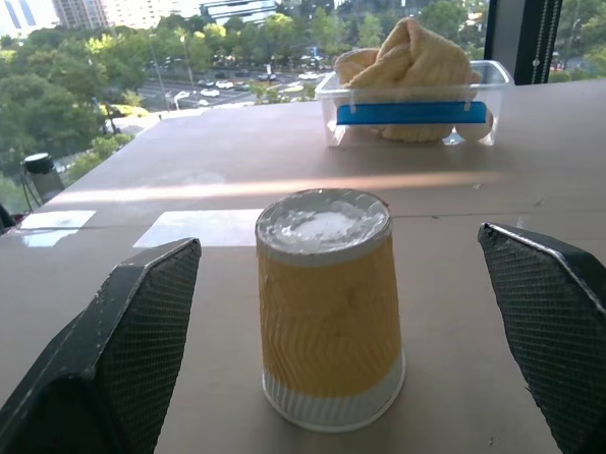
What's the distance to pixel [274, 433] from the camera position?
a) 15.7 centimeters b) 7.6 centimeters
a)
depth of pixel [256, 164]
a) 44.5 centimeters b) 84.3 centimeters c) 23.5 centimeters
a)
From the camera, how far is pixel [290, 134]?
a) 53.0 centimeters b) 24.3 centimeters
a)
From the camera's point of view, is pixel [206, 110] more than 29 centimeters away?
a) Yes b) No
a)
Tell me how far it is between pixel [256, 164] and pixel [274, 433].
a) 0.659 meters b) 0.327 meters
b)
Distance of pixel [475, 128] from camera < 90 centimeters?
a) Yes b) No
a)
